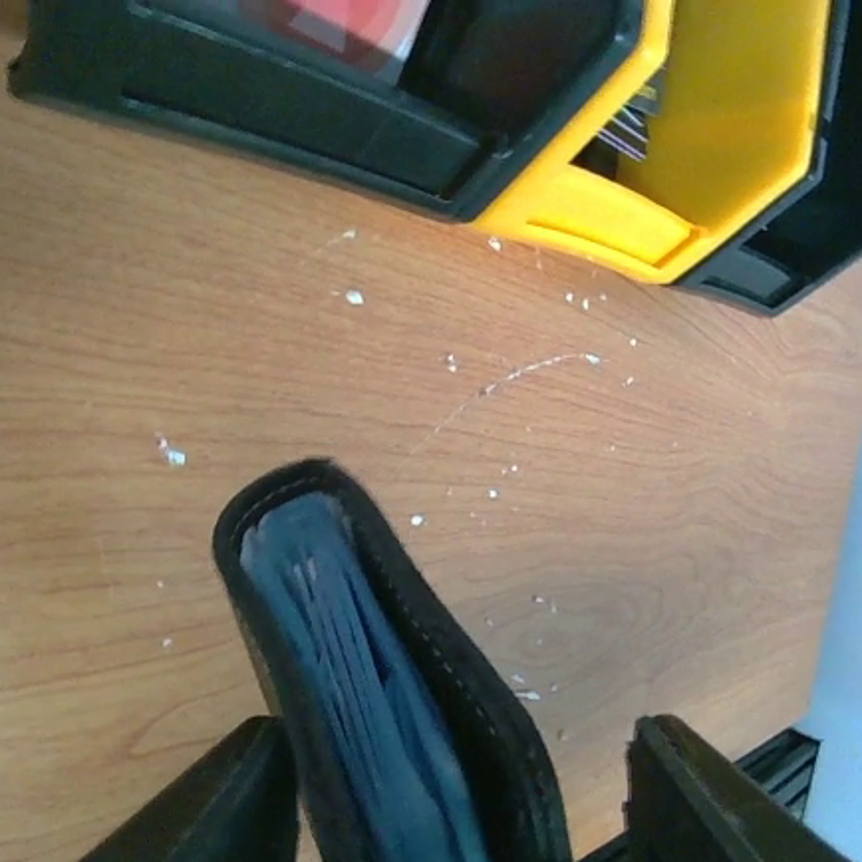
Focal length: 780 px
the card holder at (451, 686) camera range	0.10 m
